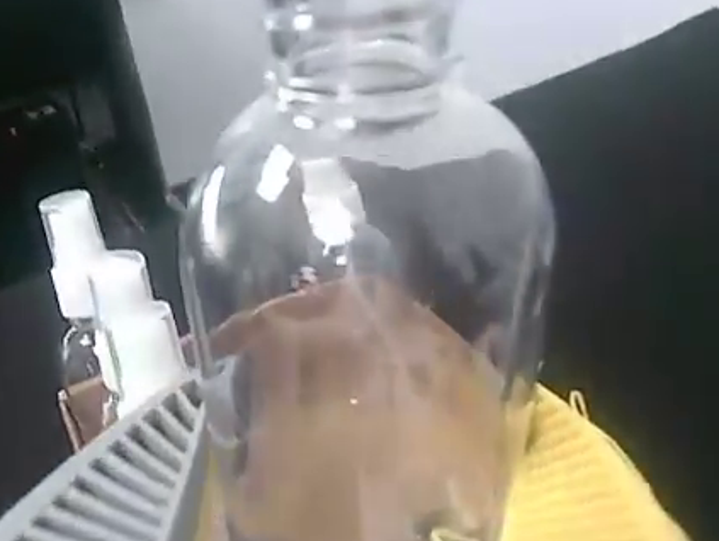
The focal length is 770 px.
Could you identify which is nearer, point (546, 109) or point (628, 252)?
point (628, 252)

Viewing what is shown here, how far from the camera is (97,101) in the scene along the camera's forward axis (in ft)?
5.471

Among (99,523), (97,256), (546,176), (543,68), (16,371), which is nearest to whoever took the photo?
(99,523)

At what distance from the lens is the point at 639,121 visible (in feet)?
2.017

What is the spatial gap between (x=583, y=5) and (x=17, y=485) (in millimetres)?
787

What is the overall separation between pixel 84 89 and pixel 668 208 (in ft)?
4.712

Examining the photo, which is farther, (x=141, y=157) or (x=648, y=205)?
(x=141, y=157)

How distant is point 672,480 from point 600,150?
1.004 ft

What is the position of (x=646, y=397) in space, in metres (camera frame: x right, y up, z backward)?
(0.137, -0.060, -0.379)

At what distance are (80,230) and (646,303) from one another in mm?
305

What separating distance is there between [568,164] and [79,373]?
39.4 centimetres

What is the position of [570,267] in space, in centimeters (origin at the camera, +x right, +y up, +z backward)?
(12.6, 0.2, -46.9)

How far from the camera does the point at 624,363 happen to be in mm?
398

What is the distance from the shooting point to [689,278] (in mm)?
449

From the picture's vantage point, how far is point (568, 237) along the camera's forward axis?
1.622 feet

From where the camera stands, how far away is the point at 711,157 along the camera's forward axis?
1.826ft

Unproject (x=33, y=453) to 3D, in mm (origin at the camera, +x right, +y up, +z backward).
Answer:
(-165, -92, -390)

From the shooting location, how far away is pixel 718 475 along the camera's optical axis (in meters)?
0.339

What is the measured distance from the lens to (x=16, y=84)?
161.7cm

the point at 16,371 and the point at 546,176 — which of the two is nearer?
the point at 16,371

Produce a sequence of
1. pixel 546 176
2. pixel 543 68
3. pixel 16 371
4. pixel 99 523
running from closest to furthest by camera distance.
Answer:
1. pixel 99 523
2. pixel 16 371
3. pixel 546 176
4. pixel 543 68

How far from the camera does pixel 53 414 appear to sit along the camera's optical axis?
412mm

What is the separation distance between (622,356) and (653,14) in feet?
1.861
